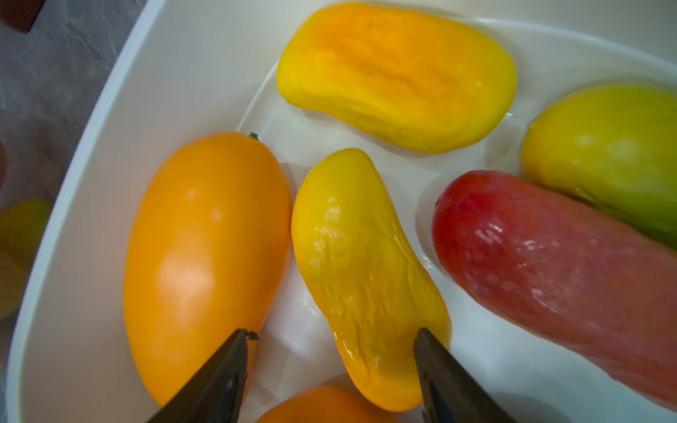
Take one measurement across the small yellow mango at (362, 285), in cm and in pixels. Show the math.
Real size ~ 5.0 cm
Edges: (318, 307), (418, 259)
Apparent size = sqrt((418 - 318)**2 + (307 - 259)**2) = 111 px
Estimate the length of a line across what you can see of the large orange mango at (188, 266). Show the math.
Real size ~ 7.8 cm
Edges: (127, 251), (278, 289)
Apparent size = sqrt((278 - 127)**2 + (289 - 251)**2) = 156 px
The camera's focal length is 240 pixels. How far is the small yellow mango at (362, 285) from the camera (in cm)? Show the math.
Distance from the camera = focal length * real size / apparent size = 240 * 5.0 / 111 = 10.8 cm
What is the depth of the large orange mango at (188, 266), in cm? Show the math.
Distance from the camera = focal length * real size / apparent size = 240 * 7.8 / 156 = 12.0 cm
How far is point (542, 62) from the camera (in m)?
0.115
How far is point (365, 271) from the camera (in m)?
0.105
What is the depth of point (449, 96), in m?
0.107
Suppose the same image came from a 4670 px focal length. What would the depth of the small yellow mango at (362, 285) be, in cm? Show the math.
Distance from the camera = focal length * real size / apparent size = 4670 * 5.0 / 111 = 210.4 cm
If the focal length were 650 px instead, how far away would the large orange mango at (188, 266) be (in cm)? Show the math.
Distance from the camera = focal length * real size / apparent size = 650 * 7.8 / 156 = 32.5 cm
